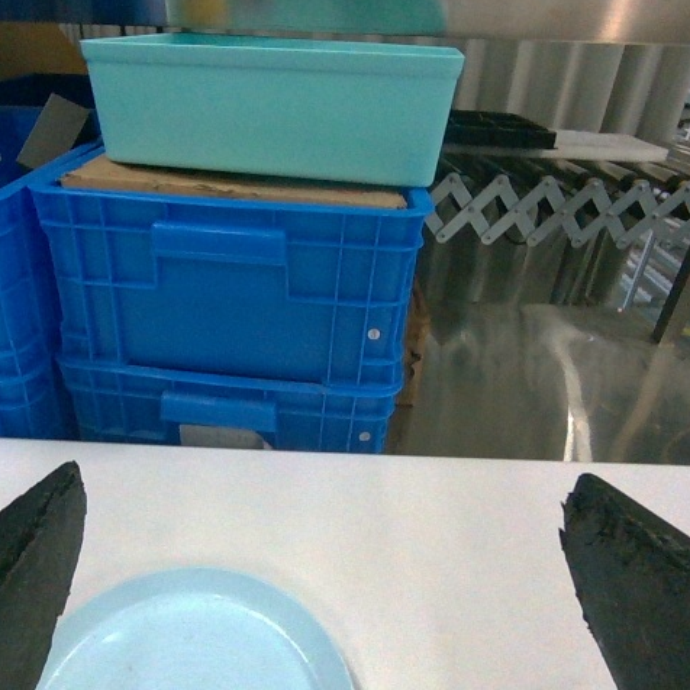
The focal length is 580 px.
Q: how far are the fingertips from the pale teal box?
roughly 17.2 inches
